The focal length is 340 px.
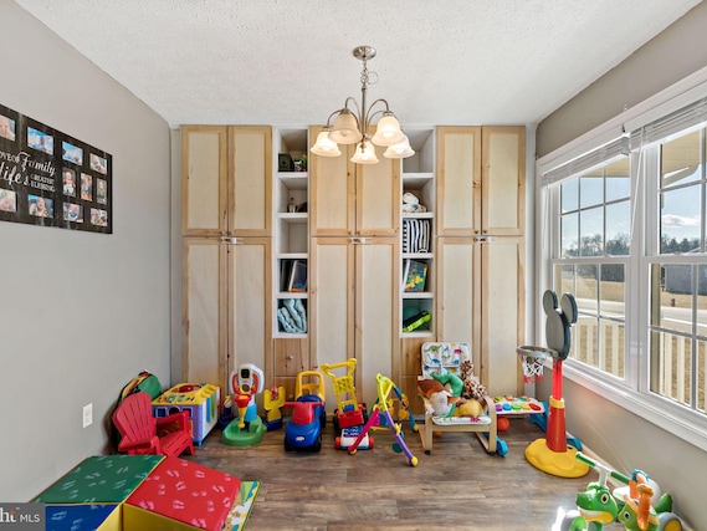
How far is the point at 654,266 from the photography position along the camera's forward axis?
71.2 inches

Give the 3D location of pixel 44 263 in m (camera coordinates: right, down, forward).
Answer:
(-1.51, -0.01, 1.66)

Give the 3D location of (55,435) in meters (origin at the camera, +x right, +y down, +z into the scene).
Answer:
(-1.51, 0.87, 1.73)

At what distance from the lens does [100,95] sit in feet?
6.66

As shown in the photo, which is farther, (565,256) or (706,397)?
(565,256)

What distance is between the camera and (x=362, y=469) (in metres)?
2.10

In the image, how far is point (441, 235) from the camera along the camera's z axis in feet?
9.06

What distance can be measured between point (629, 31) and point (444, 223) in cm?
151

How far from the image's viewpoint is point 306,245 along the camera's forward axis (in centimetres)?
313

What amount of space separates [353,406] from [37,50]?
270 cm

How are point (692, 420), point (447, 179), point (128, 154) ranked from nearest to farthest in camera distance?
point (692, 420) < point (128, 154) < point (447, 179)

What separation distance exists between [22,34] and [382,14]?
5.41ft

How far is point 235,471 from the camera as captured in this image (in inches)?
82.3

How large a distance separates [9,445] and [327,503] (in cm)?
149

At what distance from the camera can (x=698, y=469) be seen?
150 centimetres

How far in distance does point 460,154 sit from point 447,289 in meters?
1.11

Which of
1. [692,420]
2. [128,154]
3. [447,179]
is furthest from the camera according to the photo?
[447,179]

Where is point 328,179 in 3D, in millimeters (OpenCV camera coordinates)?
(-201, -701, 2754)

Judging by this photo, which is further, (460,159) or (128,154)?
(460,159)

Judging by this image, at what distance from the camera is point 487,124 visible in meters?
2.77

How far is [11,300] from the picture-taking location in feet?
4.95

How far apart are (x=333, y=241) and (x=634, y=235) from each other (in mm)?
1952

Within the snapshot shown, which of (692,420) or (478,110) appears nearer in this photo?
(692,420)
